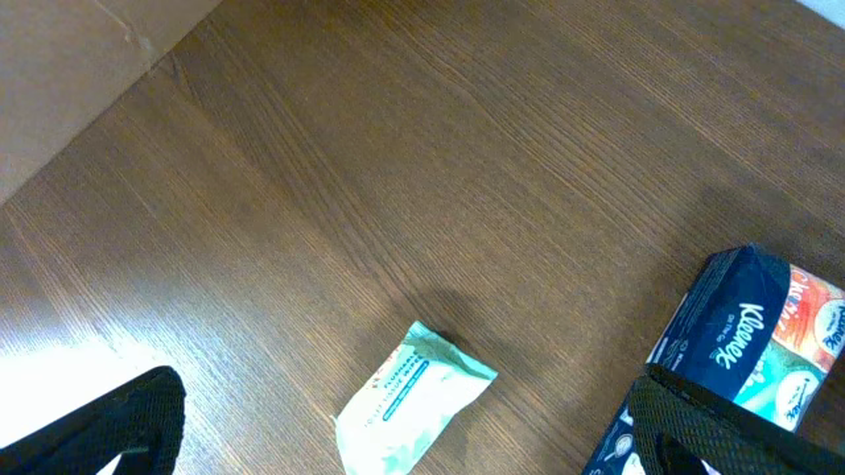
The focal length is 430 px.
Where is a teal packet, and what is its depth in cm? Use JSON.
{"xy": [429, 380], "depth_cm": 28.8}
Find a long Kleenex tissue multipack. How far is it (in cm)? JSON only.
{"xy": [753, 338], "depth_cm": 25.8}
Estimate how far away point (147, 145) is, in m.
0.407
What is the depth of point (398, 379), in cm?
29.4
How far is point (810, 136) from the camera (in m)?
0.337
